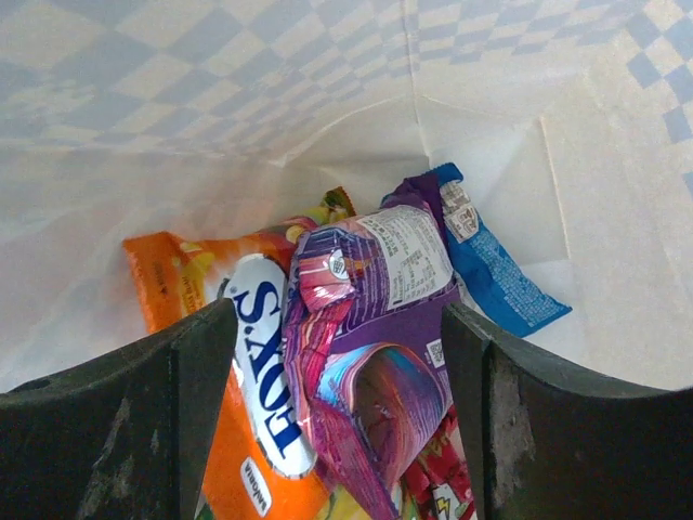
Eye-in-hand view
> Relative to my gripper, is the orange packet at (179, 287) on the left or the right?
Hmm, left.
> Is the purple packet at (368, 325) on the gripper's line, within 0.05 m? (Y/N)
Y
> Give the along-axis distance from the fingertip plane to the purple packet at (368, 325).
Still 0.008 m.
